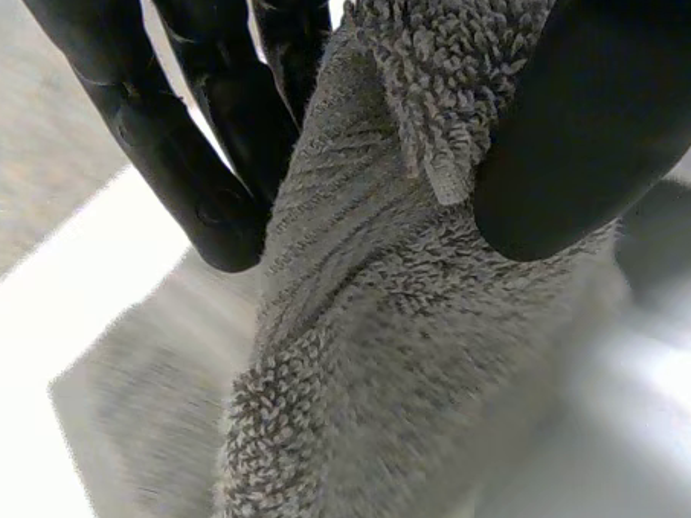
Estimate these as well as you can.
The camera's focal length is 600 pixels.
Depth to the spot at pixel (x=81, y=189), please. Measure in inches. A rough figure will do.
24 inches.

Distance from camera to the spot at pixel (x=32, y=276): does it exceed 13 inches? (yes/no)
Yes.

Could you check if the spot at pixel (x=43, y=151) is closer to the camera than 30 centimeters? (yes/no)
No.

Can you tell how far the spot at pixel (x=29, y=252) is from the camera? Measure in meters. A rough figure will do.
0.60 meters.

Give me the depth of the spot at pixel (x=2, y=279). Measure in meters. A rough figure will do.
0.59 meters.

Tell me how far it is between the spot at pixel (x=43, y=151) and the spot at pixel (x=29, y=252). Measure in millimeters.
100 millimeters.

